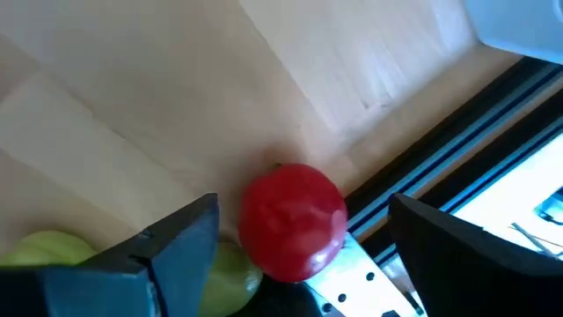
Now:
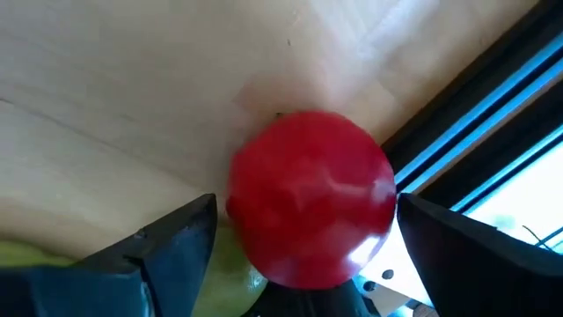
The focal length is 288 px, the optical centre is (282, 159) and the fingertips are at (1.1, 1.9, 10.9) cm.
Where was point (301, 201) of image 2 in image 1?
[290, 216]
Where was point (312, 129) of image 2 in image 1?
[301, 174]
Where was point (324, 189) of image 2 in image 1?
[305, 210]
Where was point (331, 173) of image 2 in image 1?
[310, 202]
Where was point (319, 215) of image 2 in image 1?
[301, 225]
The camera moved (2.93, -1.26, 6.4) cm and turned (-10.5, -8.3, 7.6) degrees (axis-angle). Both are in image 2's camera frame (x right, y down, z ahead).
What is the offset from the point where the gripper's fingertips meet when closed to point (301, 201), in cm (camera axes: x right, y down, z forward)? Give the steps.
In image 1: (290, 216)
Lens distortion: small
Without the rotation = (290, 216) rotated by (10.5, 8.3, -7.6) degrees = (336, 159)
Disparity in y = 159 - 201 = -42 px
Pixels from centre = 159 - 159 = 0 px
Depth = (focal length * move down - pixels from centre * move ahead) / disparity = (288 * (-1.26) - 0 * 6.4) / (-42) = (-362.88 - 0) / (-42) = -362.88 / (-42) = 8.6 cm
Right of the camera = (x - centre x) * depth / focal length = (301 - 282) * 8.6 / 288 = 0.6 cm
Down from the camera = (y - centre y) * depth / focal length = (201 - 159) * 8.6 / 288 = 1.3 cm
Offset = (right, down, depth) - fingertips = (0.6, 1.3, 8.6) - (1.1, 1.9, 10.9) = (-0.5, -0.6, -2.3) cm
Between the fingers? maybe
